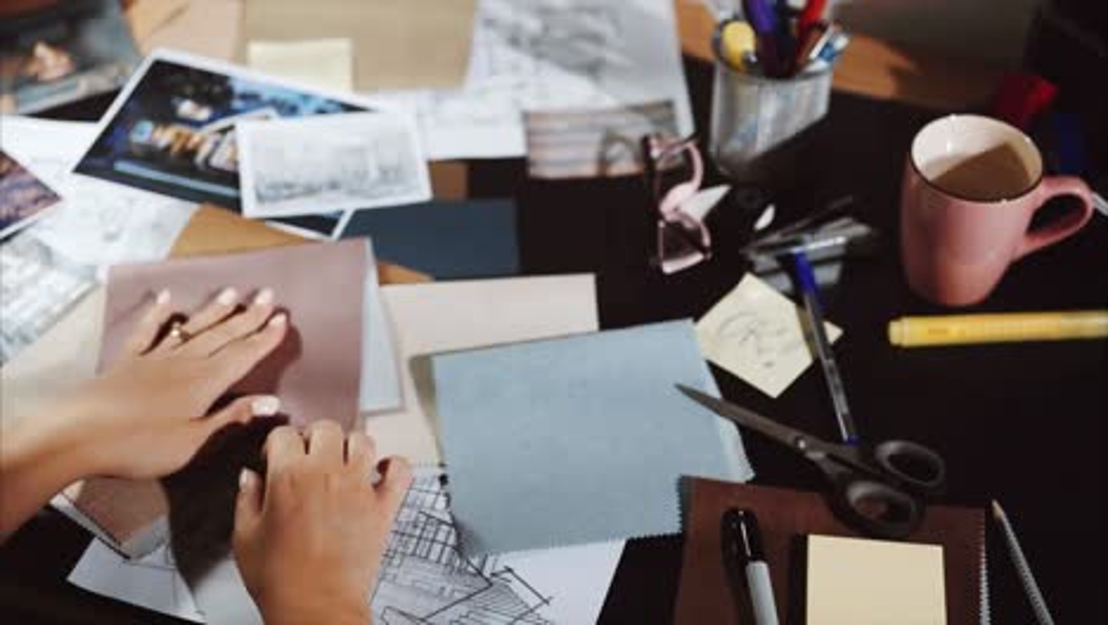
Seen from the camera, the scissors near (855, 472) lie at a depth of 1109 millimeters.
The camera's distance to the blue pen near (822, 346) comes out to 1176 millimeters.
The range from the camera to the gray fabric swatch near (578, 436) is 1134 millimeters.
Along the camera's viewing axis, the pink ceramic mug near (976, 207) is 1128 millimeters out.
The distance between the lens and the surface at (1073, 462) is 1137 millimeters.
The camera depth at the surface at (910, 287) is 1219 millimeters.
